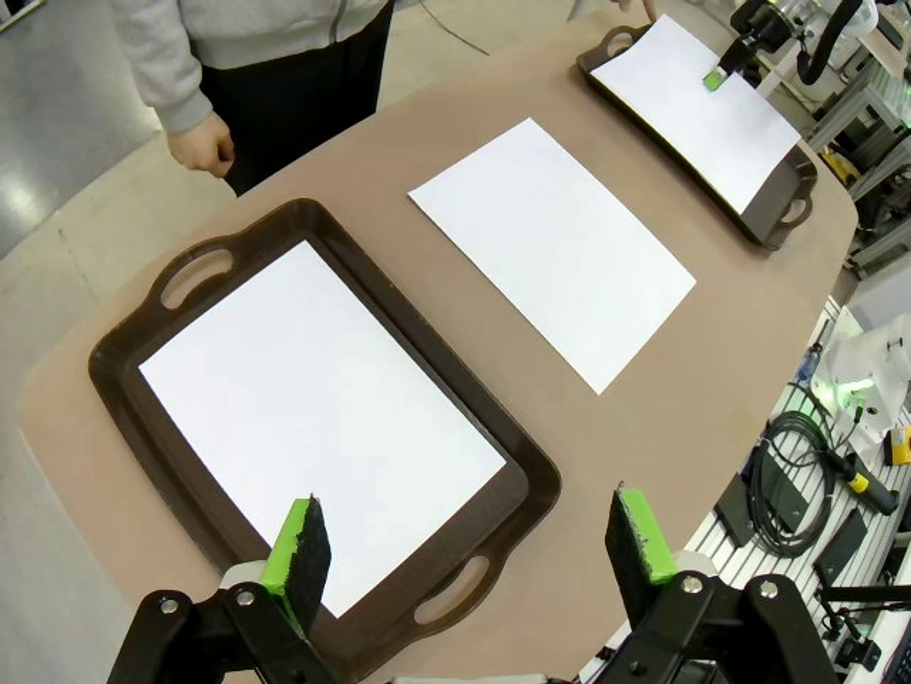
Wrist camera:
Give the true size of the sheet at pixel (x=535, y=221) along its longest axis.
29.6 cm
Depth comparison between the sheet at pixel (x=535, y=221) and the dark brown tray at pixel (x=356, y=641): which is farther?
the sheet
